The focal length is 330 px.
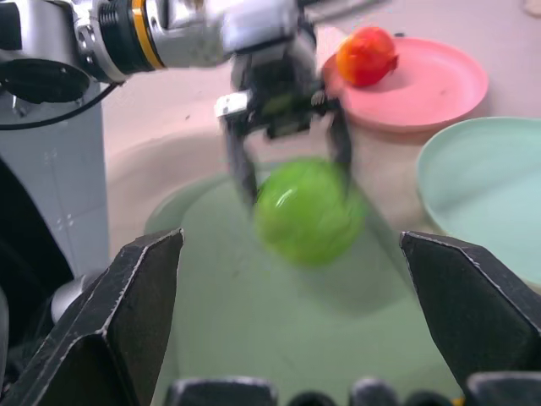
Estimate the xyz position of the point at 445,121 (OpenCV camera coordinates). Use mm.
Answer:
(188, -86, 350)

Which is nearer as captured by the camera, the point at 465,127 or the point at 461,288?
the point at 461,288

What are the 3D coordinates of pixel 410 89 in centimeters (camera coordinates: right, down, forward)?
(17.6, -13.9, 40.7)

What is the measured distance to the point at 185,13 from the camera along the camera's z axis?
24.5 cm

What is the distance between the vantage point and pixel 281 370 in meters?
0.217

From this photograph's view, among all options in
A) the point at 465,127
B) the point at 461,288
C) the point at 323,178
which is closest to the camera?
the point at 461,288

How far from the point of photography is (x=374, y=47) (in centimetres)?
38.9

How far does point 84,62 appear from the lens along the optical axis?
0.276 metres

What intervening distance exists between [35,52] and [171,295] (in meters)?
0.257

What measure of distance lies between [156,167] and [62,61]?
5.49 inches

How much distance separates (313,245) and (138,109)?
1.182 ft

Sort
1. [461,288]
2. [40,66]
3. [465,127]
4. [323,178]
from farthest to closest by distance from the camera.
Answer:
[465,127]
[40,66]
[323,178]
[461,288]

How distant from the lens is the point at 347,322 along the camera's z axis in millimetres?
231

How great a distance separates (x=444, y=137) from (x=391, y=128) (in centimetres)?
5.3

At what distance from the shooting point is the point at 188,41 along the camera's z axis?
0.849 ft

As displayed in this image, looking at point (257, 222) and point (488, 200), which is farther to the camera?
point (488, 200)

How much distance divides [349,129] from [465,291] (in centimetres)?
17.7

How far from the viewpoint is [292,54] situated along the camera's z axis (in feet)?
0.680

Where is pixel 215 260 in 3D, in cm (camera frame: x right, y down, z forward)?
(-4.2, 4.7, 27.6)

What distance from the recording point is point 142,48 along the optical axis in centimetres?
26.6

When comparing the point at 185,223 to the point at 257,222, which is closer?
the point at 257,222

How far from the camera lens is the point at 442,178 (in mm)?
307

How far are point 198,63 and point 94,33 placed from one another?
83 millimetres
